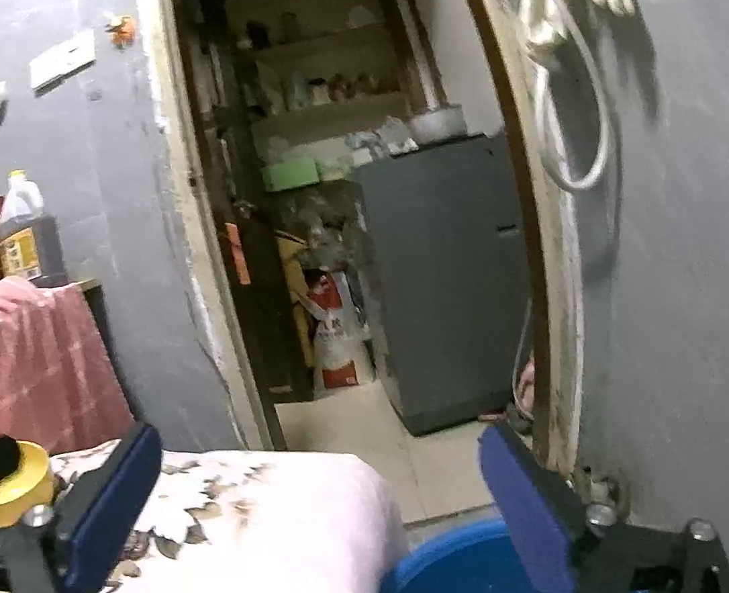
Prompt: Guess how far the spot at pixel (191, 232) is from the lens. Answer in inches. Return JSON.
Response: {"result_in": 28.6}

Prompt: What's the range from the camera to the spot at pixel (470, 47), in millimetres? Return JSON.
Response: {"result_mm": 1230}

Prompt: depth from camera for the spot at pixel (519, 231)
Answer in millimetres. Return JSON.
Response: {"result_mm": 1154}

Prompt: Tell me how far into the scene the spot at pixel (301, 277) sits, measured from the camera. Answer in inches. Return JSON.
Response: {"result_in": 66.3}

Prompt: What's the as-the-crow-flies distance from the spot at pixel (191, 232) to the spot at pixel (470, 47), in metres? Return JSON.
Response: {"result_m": 1.156}

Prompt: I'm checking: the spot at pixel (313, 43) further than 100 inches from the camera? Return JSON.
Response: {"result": false}

